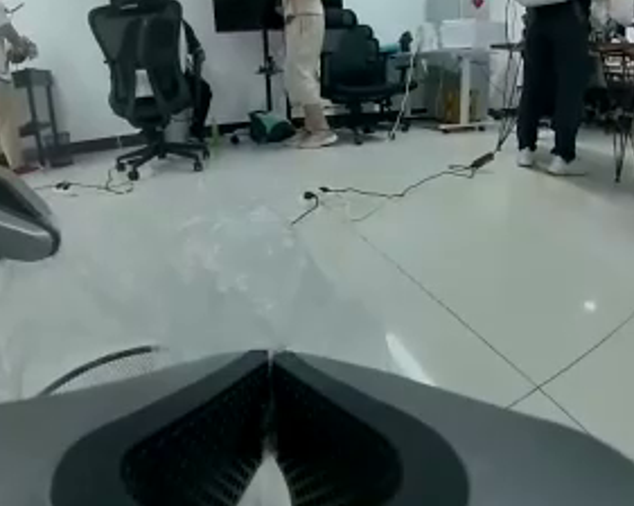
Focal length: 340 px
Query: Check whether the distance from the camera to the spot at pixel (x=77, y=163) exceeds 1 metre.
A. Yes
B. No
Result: A
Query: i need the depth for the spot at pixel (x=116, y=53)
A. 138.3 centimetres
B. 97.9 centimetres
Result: A
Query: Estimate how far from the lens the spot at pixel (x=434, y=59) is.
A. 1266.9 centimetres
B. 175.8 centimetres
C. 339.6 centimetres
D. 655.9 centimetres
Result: C
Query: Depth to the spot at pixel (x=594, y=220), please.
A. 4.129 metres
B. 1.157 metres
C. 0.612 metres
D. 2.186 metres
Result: B
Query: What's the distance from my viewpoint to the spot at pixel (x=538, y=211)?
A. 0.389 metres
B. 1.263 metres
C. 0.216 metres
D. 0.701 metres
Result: B
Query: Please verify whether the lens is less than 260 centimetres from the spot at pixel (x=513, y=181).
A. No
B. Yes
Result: B
